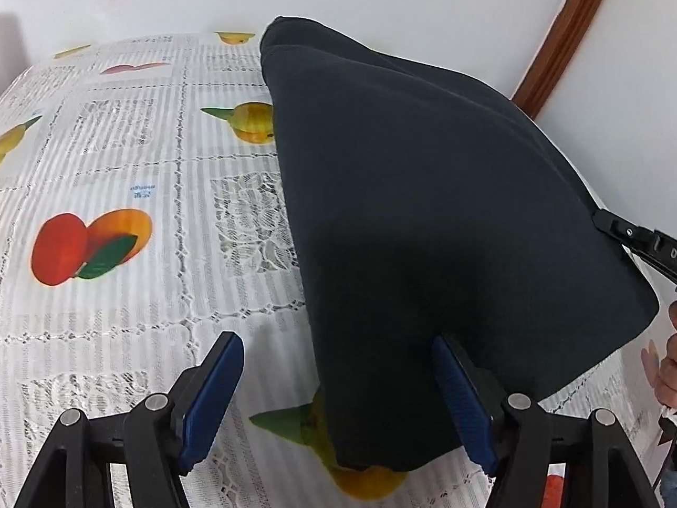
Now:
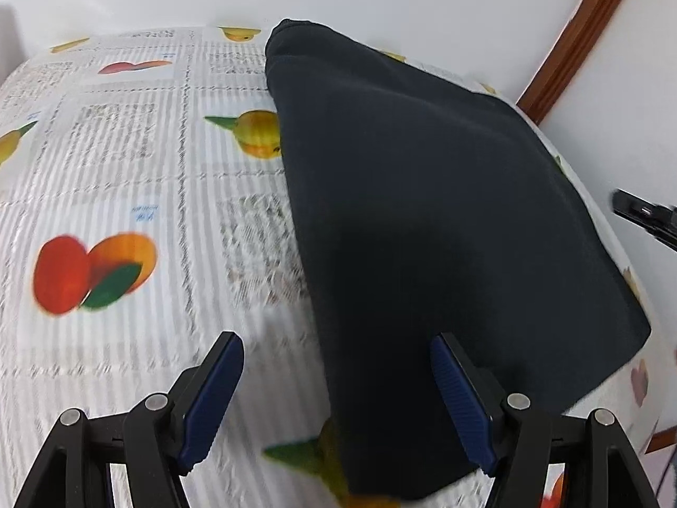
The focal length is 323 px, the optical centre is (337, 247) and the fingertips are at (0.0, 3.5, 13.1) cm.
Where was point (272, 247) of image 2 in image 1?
[264, 219]
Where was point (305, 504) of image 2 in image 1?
[296, 476]
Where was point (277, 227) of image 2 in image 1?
[270, 201]
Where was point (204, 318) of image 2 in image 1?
[196, 284]
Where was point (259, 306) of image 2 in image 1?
[251, 272]
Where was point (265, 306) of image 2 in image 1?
[257, 272]
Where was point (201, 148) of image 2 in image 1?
[198, 135]
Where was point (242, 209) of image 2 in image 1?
[236, 186]
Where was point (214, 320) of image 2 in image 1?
[205, 285]
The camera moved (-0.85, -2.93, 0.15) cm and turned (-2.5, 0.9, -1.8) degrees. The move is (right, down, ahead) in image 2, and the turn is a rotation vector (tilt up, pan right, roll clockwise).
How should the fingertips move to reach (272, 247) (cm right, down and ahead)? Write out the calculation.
Match in image 1: (264, 219)
Lens distortion: small
Without the rotation = (264, 219) rotated by (2.5, -0.9, 1.8) degrees = (259, 202)
Disparity in y = 202 - 247 = -45 px
Pixels from centre = 202 - 247 = -45 px
Depth = (focal length * move down - pixels from centre * move ahead) / disparity = (323 * (-2.93) - (-45) * 0.15) / (-45) = (-946.39 - (-6.75)) / (-45) = -939.64 / (-45) = 20.9 cm
Right of the camera = (x - centre x) * depth / focal length = (272 - 337) * 20.9 / 323 = -4.2 cm
Down from the camera = (y - centre y) * depth / focal length = (247 - 247) * 20.9 / 323 = 0.0 cm
Offset = (right, down, depth) - fingertips = (-4.2, 0.0, 20.9) - (0.0, 3.5, 13.1) = (-4.2, -3.5, 7.8) cm
Between the fingers? no
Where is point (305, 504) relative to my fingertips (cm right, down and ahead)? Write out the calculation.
Match in image 1: (296, 476)
Lens distortion: too large to triangulate
Depth by eye ≈ 12.7 cm
Right of the camera ≈ -1.6 cm
Down from the camera ≈ 13.3 cm
Offset = (right, down, depth) - fingertips = (-1.6, 13.3, 12.7) - (0.0, 3.5, 13.1) = (-1.6, 9.8, -0.4) cm
Between the fingers? no
